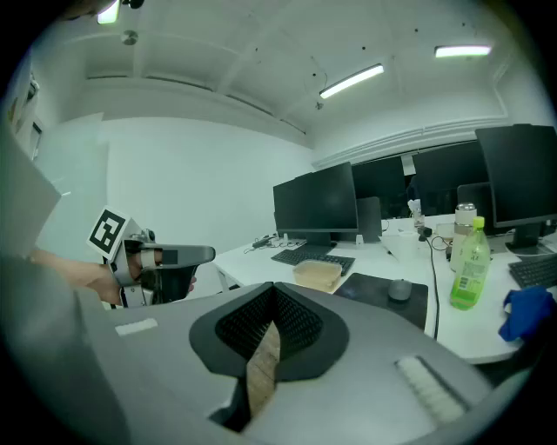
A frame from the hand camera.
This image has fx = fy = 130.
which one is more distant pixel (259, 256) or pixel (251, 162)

Pixel (251, 162) is farther.

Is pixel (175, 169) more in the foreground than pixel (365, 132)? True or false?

True

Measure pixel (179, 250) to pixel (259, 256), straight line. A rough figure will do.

Somewhere around 0.7 m.

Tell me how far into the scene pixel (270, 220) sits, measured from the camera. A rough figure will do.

Roughly 2.3 m from the viewpoint.

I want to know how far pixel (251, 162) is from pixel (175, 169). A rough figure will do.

They're about 1.2 m apart.

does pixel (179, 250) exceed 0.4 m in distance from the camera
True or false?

False

